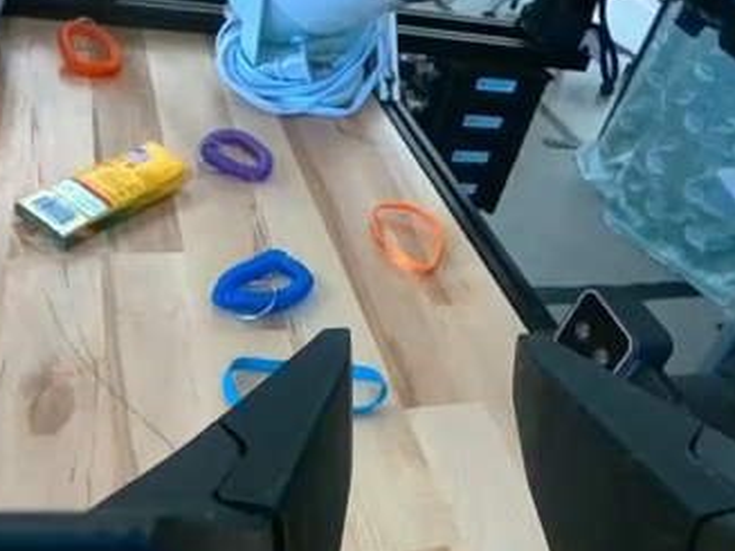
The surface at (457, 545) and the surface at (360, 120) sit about 0.367m from each other.
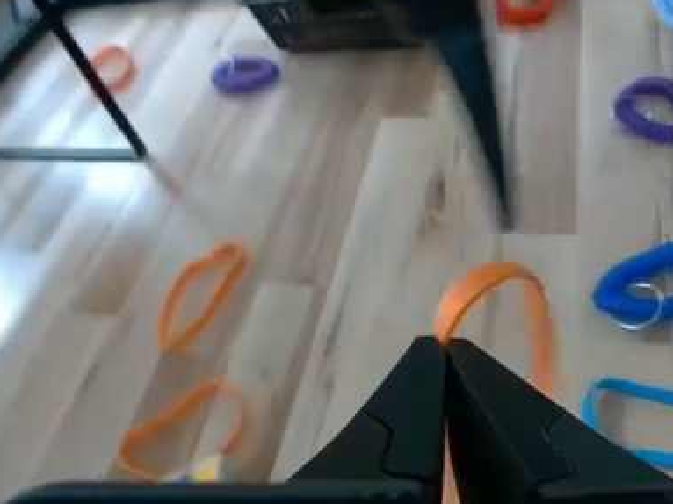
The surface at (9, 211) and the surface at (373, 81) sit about 0.296m from each other.
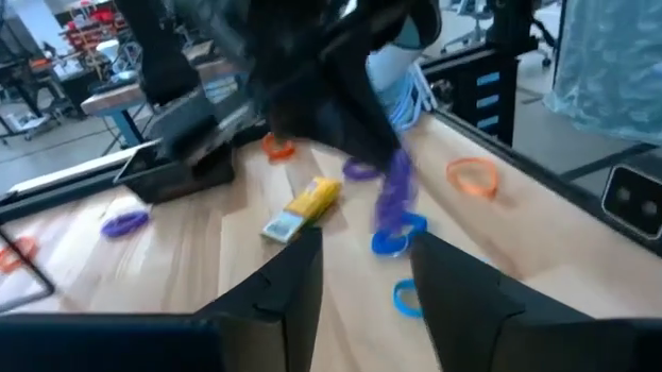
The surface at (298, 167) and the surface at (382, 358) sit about 0.301m from each other.
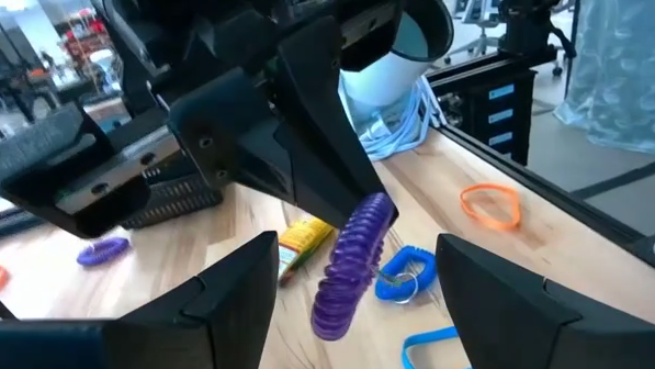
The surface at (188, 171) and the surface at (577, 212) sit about 0.415m from each other.
